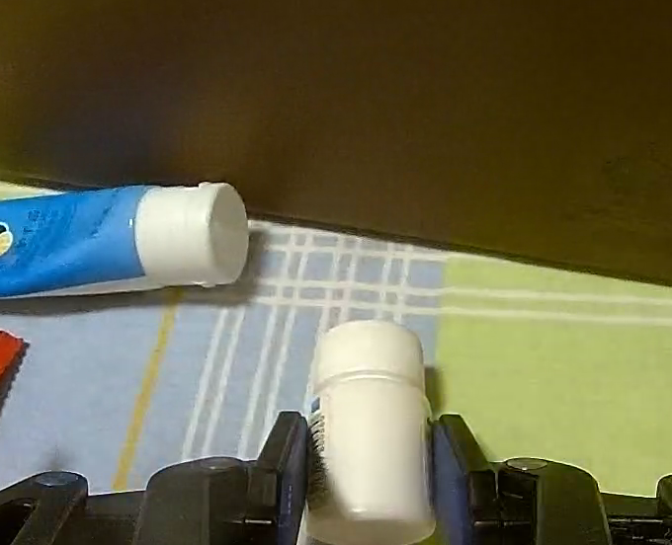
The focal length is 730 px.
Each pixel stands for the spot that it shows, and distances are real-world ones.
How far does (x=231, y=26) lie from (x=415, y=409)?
0.090 meters

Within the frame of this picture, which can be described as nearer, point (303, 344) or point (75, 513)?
point (75, 513)

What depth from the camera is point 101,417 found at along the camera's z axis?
19.2 cm

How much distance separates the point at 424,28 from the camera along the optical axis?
0.140m

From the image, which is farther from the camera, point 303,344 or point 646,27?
point 303,344

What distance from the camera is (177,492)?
91 mm

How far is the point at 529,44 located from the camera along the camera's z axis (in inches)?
5.30

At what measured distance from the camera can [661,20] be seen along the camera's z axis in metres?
0.119

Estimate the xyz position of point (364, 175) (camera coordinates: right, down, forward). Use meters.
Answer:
(0.007, -0.025, 0.187)

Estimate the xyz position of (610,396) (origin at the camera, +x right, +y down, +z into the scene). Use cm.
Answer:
(6.7, 3.1, 17.2)

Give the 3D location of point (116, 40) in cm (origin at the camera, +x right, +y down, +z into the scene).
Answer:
(-5.4, -5.6, 17.0)

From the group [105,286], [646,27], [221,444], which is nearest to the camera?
[646,27]

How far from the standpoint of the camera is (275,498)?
101 millimetres

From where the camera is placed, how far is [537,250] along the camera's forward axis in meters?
0.190

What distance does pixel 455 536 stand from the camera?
0.338 ft

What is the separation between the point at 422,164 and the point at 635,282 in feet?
0.222

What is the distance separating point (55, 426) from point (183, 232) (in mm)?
65

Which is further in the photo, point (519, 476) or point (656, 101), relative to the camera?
point (656, 101)

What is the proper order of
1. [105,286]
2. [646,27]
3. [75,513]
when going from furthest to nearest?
[105,286]
[646,27]
[75,513]

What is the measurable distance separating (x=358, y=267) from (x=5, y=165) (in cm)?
13.4

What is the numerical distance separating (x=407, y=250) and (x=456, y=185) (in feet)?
0.107

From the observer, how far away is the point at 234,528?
9.5 centimetres

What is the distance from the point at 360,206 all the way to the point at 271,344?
44mm
